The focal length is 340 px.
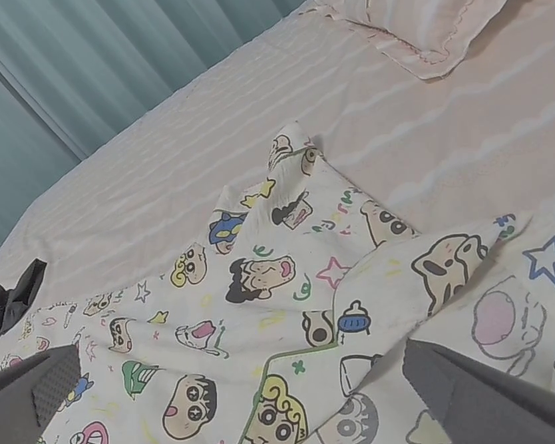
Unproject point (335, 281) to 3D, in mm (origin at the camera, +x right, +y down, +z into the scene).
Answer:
(37, 38, 219)

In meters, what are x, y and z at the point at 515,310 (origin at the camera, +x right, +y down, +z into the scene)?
(0.109, 0.042, 0.143)

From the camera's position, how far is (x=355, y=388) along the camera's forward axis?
174 mm

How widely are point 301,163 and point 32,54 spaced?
5.442 feet

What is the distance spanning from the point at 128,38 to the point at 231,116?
1084 mm

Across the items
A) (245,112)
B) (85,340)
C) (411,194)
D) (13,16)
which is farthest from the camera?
(13,16)

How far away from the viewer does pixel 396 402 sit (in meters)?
0.163

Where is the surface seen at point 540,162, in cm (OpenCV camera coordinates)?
(18.1, -3.5, 20.6)

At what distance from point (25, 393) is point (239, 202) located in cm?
30.4

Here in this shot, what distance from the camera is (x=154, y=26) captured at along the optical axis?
1281 millimetres

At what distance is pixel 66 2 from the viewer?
1.142m

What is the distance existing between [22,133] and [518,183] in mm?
2074

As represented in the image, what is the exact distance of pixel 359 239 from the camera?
246 millimetres

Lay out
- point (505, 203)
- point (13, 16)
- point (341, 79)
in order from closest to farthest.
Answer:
point (505, 203)
point (341, 79)
point (13, 16)

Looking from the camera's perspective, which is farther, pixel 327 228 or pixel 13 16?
pixel 13 16

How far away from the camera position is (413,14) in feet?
1.172

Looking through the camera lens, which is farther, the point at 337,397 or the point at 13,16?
the point at 13,16

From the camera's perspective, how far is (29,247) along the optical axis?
2.695 ft

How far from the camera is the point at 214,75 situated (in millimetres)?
977

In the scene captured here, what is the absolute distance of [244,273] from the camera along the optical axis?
0.281m

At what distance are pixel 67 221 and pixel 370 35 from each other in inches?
31.12

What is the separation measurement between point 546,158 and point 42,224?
1.174 metres

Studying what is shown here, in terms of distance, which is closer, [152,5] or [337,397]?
[337,397]
